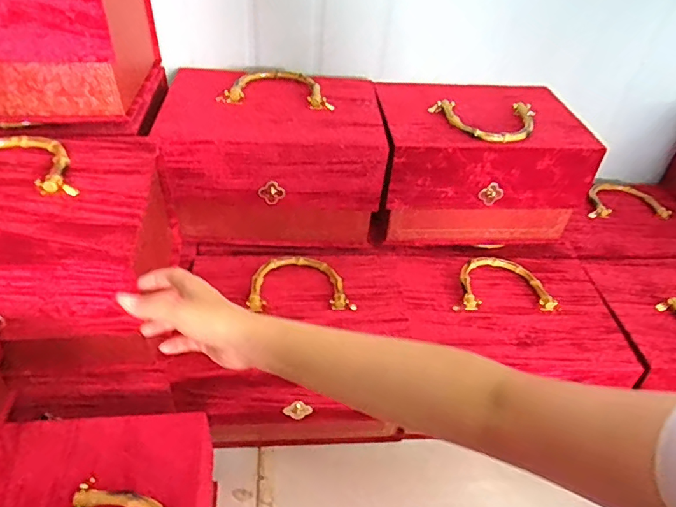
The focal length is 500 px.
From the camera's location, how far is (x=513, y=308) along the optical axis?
2.325 ft

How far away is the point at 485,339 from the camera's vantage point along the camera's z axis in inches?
26.12

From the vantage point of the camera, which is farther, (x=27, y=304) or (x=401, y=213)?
(x=401, y=213)

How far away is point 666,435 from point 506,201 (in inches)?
19.93

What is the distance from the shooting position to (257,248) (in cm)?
73.6

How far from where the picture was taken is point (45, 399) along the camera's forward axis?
22.42 inches

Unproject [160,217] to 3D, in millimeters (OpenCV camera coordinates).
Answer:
(-241, -49, 677)

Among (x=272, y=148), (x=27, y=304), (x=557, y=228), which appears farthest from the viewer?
(x=557, y=228)

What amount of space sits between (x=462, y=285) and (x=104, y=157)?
49.4 centimetres

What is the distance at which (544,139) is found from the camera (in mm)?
685

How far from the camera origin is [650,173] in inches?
55.02

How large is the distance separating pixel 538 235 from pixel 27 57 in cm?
72.6

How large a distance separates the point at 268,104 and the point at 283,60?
20.2 centimetres

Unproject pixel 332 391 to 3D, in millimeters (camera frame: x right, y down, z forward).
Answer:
(-4, 113, 408)

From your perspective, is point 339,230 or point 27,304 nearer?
point 27,304

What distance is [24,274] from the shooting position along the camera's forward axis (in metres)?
0.454

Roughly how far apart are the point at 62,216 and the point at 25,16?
0.216 meters

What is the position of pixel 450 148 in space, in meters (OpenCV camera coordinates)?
(0.152, -0.143, 0.675)

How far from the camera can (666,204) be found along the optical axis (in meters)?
0.921

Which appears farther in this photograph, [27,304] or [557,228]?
[557,228]

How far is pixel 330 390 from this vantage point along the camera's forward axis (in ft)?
1.340

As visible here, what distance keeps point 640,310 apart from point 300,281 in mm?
493

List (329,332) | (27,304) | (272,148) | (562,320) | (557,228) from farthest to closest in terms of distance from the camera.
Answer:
(557,228) > (562,320) > (272,148) > (27,304) > (329,332)
